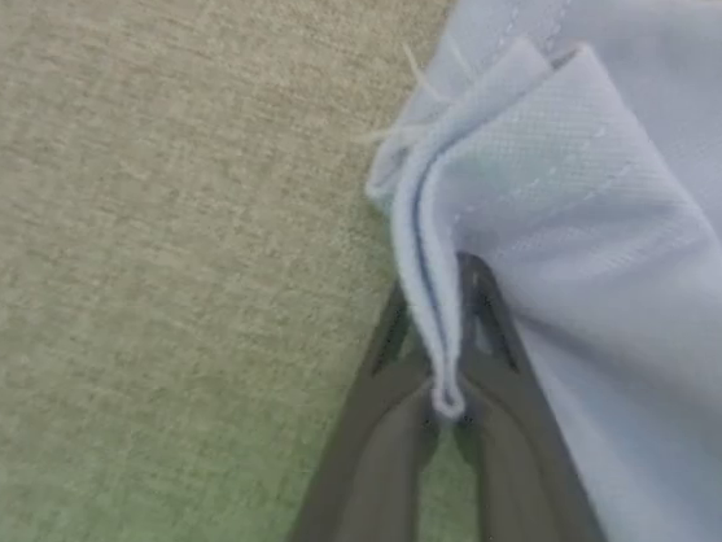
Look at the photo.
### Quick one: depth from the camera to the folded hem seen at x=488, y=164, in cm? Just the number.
9.7

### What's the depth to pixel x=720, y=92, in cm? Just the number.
11.1

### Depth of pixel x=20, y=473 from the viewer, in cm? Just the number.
9.9

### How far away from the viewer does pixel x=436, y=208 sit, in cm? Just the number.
9.5

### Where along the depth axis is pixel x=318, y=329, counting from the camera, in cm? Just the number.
10.3

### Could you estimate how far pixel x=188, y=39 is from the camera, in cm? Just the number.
11.1

